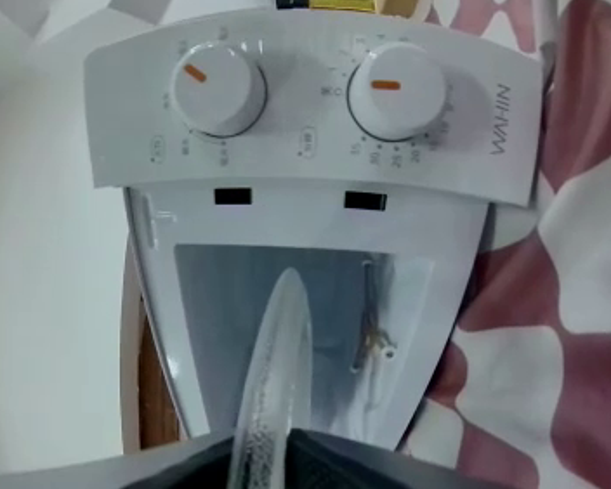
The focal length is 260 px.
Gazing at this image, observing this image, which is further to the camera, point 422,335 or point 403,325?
point 403,325

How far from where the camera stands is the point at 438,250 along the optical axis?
0.557ft

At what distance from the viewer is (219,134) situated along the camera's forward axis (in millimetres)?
118

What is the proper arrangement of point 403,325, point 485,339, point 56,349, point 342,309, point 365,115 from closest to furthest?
point 365,115 < point 485,339 < point 403,325 < point 342,309 < point 56,349

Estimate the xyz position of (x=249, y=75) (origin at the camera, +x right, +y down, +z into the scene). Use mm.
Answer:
(-21, -69, 100)

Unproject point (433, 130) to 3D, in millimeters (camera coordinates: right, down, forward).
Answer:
(60, -55, 121)

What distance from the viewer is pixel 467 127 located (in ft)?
0.391

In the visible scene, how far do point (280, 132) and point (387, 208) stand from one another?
0.262 ft

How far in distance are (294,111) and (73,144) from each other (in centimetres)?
116.7

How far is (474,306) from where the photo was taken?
17.0cm

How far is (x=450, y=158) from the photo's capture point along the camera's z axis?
4.87 inches

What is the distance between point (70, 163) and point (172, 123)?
3.557ft

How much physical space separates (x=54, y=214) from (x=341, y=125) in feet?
3.690

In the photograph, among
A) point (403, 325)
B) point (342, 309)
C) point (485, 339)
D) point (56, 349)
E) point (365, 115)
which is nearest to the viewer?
point (365, 115)

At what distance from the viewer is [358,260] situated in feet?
1.331

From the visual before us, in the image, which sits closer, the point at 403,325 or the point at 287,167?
the point at 287,167

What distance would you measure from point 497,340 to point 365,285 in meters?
0.229

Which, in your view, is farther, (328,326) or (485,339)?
(328,326)

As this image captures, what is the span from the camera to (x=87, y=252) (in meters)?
0.708

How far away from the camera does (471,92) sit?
115mm

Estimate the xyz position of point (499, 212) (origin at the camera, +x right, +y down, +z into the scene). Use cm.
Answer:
(13.0, -2.6, 16.3)

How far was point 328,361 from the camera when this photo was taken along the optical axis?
470mm

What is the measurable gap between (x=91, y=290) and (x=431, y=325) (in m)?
0.932
